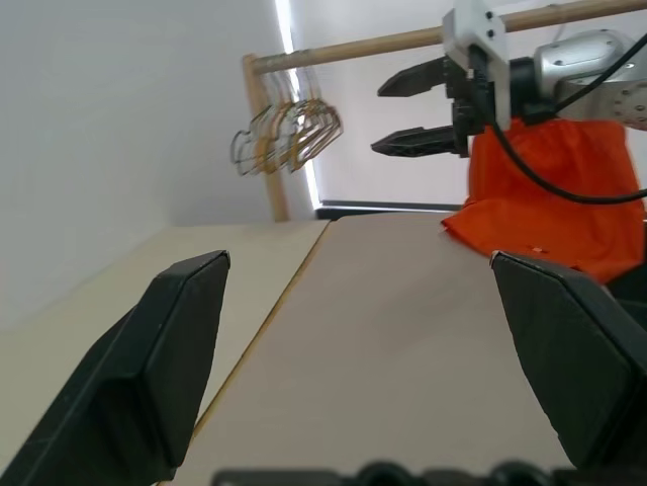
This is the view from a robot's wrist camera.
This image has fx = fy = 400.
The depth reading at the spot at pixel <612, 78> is 302 mm.
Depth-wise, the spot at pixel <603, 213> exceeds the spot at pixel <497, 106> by 252 mm.
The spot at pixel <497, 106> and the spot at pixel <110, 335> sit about 320 mm from each other.
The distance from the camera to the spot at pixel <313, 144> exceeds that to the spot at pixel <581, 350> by 706 mm.
